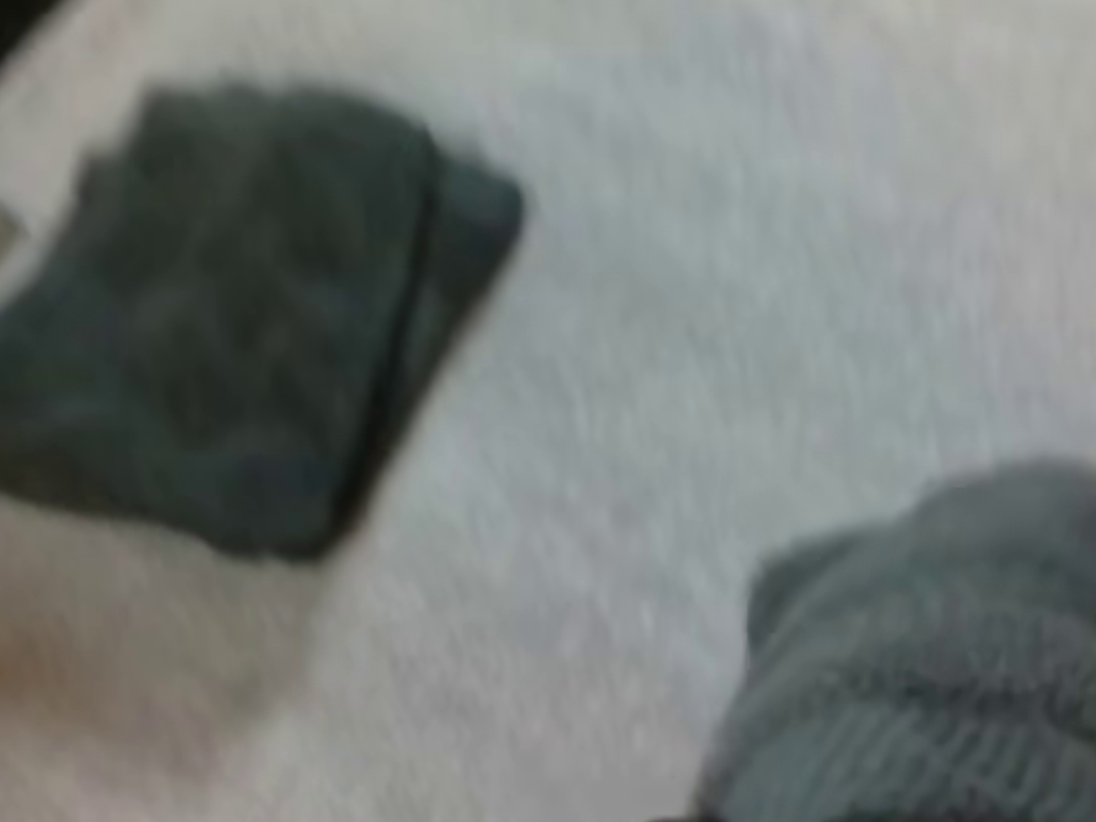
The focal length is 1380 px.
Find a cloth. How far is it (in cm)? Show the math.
Location: (231, 331)
Opposite edges: (66, 228), (402, 425)
Size in the image = √((402 − 66)² + (425 − 228)²) = 389 px
Physical size ≈ 12.2 cm
Depth = focal length × physical size / size in the image = 1380 × 12.2 / 389 = 43.3 cm
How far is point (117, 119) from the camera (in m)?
0.498
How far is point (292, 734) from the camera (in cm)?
42.8
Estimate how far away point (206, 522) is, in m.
0.420
